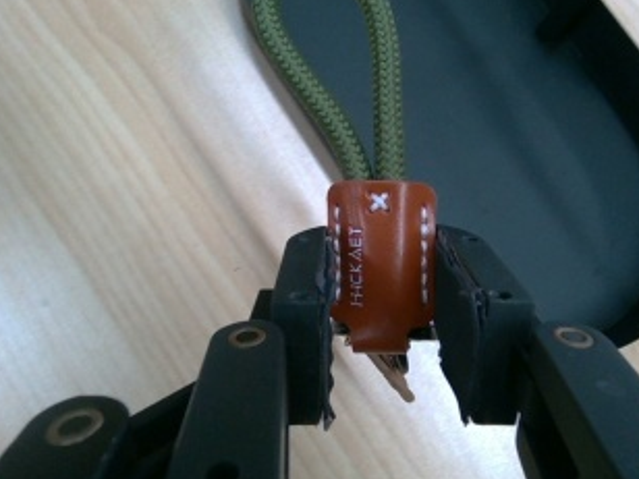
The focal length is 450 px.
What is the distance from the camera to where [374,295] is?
0.316 ft

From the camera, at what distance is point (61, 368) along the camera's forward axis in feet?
0.675

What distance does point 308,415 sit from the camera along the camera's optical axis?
0.079 meters

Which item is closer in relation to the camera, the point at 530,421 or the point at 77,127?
the point at 530,421

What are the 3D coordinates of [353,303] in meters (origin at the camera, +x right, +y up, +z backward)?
(0.008, -0.014, -0.097)

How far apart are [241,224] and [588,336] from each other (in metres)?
0.173

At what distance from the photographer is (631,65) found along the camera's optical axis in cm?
22.0

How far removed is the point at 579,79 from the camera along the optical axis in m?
0.241

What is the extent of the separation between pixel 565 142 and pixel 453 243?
0.601 ft

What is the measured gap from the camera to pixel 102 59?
229mm

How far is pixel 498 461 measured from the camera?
0.208 meters

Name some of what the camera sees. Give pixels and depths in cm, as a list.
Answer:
- keychain strap (380, 256): 9.6 cm
- dark oval tray (569, 166): 23.2 cm

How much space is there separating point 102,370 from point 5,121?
12.8 cm

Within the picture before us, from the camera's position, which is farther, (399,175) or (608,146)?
(608,146)

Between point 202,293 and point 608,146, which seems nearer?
point 202,293

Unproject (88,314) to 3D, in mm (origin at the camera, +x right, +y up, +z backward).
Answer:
(-105, -34, -210)

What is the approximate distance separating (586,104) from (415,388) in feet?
0.586

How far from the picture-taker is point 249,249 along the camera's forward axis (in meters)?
0.218
